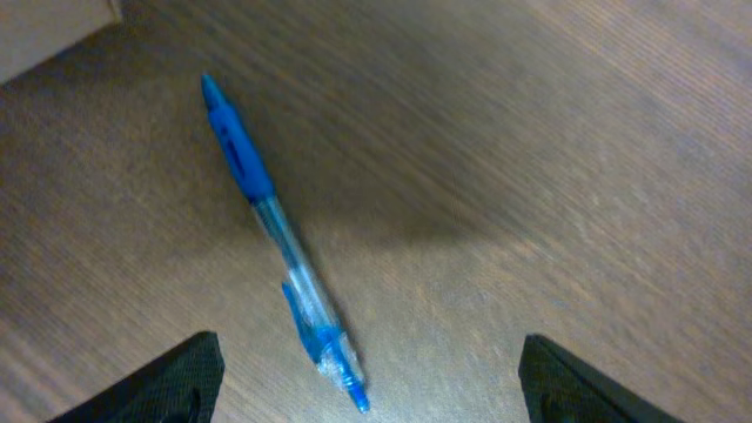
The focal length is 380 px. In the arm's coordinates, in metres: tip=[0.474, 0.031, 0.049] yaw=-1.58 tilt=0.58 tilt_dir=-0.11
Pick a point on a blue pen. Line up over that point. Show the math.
Blue pen: at (322, 334)
Spot straight below the gripper: (362, 318)
Error right in the image ≈ -0.015 m
Error up in the image ≈ -0.004 m
Image right, in the arm's axes = (cos(yaw), sin(yaw)) = (cos(-1.58), sin(-1.58)) = (-0.009, -1.000)
Image up, in the arm's axes = (-sin(yaw), cos(yaw)) = (1.000, -0.009)
Move = error right × image right + error up × image up = -0.015 × (-0.009, -1.000) + (-0.004) × (1.000, -0.009) = (-0.004, 0.015) m
New position = tip + move = (0.474, 0.031) + (-0.004, 0.015) = (0.470, 0.046) m
Distance to move = √((-0.004)² + 0.015²) = 0.016 m
Lined up already (within 0.02 m)? 0.016 < 0.02, so yes
